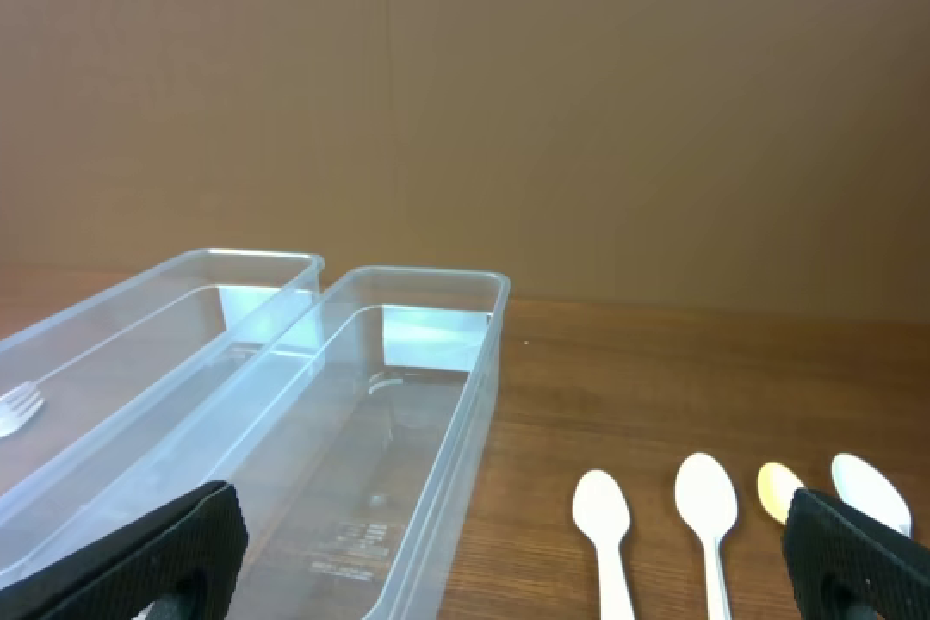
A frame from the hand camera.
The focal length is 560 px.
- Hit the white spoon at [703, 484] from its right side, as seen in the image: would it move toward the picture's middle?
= yes
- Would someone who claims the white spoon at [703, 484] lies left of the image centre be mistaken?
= yes
